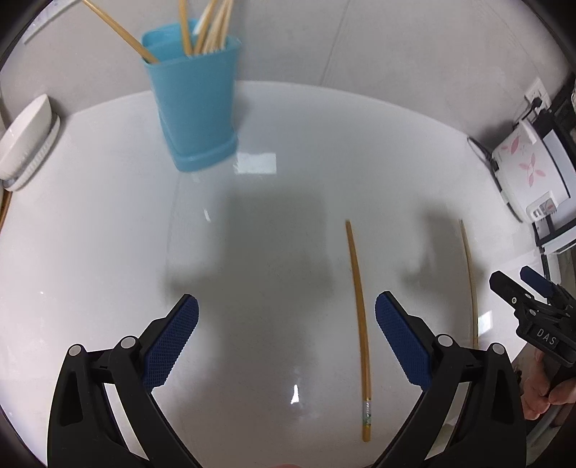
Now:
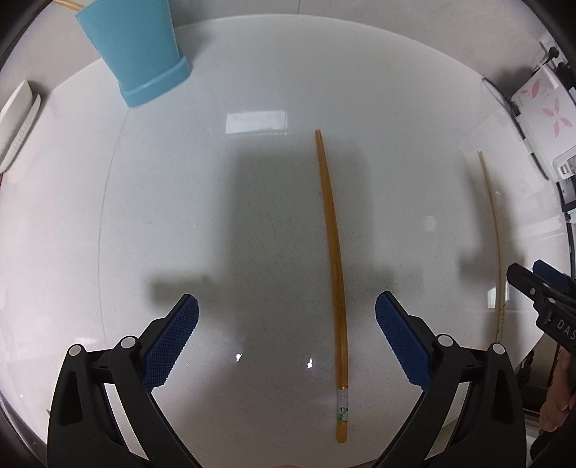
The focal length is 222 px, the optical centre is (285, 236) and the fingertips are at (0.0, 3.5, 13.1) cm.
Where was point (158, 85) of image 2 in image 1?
[211, 157]
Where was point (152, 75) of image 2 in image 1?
[206, 145]
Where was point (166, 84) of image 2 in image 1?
[217, 156]
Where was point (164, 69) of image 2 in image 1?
[218, 143]
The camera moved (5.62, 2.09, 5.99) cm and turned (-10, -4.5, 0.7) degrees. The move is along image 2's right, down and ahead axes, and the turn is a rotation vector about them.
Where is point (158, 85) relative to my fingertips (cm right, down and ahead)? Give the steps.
Match in image 1: (211, 157)
Lens distortion: too large to triangulate
Estimated depth ≈ 14.9 cm
Right of the camera ≈ -12.2 cm
Down from the camera ≈ -14.5 cm
From the fingertips = (right, down, depth) - fingertips = (-12.2, -14.5, 14.9) - (0.0, 3.5, 13.1) = (-12.2, -18.0, 1.8) cm
Between the fingers? no
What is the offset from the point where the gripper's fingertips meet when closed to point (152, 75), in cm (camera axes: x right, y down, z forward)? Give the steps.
Match in image 1: (206, 145)
Lens distortion: too large to triangulate
Estimated depth ≈ 13.6 cm
Right of the camera ≈ -12.4 cm
Down from the camera ≈ -15.0 cm
From the fingertips = (right, down, depth) - fingertips = (-12.4, -15.0, 13.6) - (0.0, 3.5, 13.1) = (-12.4, -18.5, 0.5) cm
Between the fingers? no
